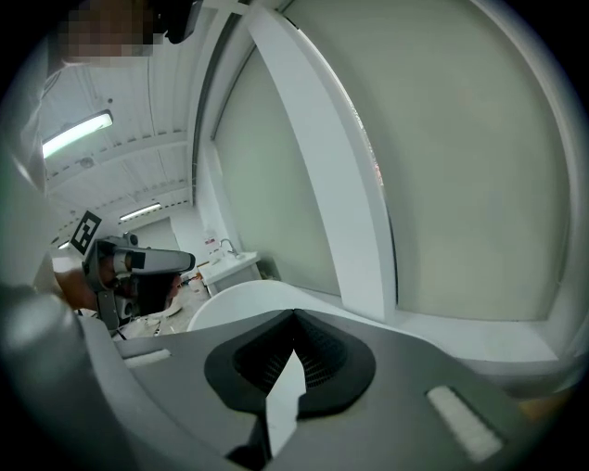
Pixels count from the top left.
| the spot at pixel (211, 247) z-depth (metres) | 2.5 |
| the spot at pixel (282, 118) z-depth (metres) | 0.7 |
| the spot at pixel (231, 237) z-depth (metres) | 1.8 |
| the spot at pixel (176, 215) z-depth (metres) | 3.9 |
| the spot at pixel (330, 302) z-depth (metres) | 0.8 |
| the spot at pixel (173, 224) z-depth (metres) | 3.8 |
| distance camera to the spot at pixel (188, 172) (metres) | 2.5 |
